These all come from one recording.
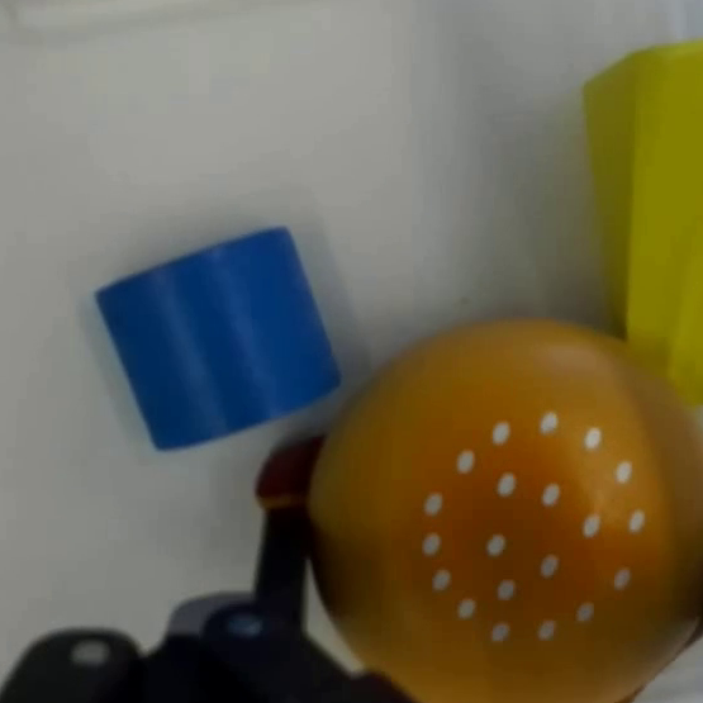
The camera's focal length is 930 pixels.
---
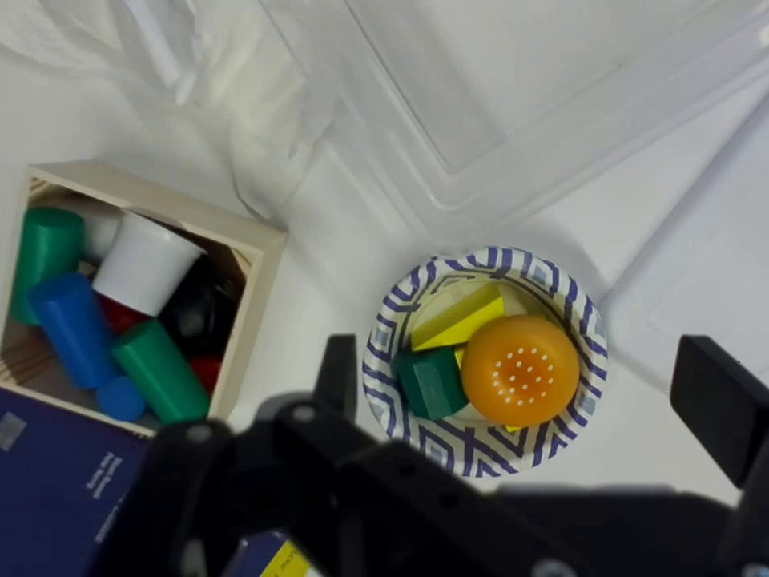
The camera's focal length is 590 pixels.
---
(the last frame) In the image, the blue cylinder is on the left.
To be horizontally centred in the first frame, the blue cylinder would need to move right.
